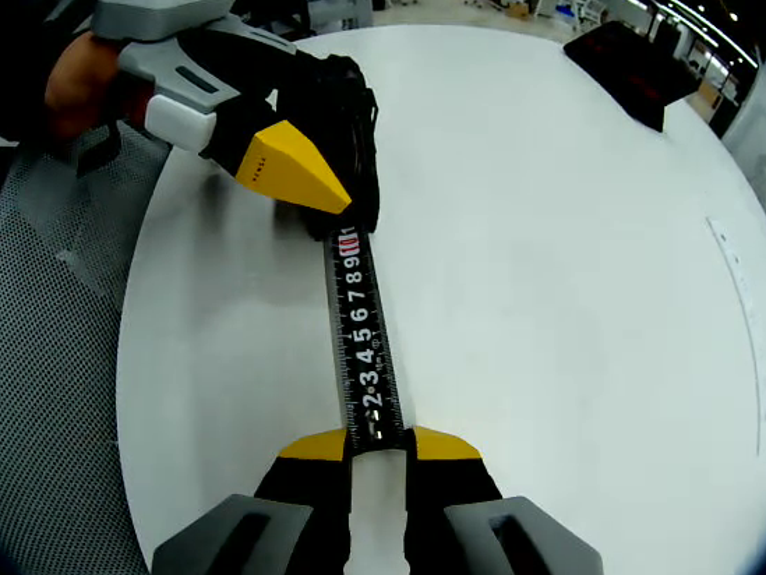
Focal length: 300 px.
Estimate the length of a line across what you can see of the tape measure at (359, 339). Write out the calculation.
Physical size ≈ 2.4 cm
Endpoints: (334, 344), (387, 335)
Size in the image = √((387 - 334)² + (344 - 335)²) = 54 px
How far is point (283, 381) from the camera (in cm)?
13.5
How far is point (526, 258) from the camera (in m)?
0.153
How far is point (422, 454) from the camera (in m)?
0.085
